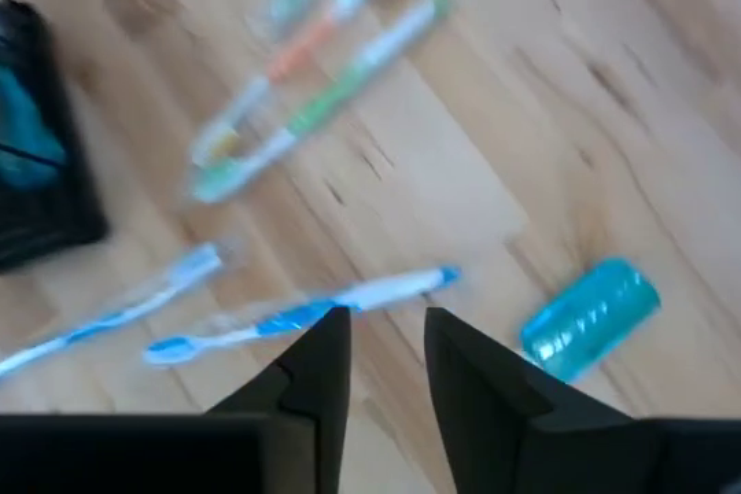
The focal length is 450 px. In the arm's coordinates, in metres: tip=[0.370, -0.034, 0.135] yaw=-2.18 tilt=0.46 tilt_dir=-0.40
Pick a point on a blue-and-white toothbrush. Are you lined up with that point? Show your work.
Blue-and-white toothbrush: pixel (378, 294)
Spot straight below the gripper: (390, 305)
Offset right in the picture ≈ -0.007 m
Offset up in the picture ≈ 0.006 m
Picture right, in the arm's axes = (cos(yaw), sin(yaw)) = (cos(-2.18), sin(-2.18)) = (-0.572, -0.820)
Picture up, in the arm's axes = (-sin(yaw), cos(yaw)) = (0.820, -0.572)
Move = offset right × picture right + offset up × picture up = -0.007 × (-0.572, -0.820) + 0.006 × (0.820, -0.572) = (0.009, 0.002) m
New position = tip + move = (0.370, -0.034) + (0.009, 0.002) = (0.379, -0.032) m
Distance to move = √(0.009² + 0.002²) = 0.009 m
Lined up (within 0.02 m)? 0.009 < 0.02, so yes
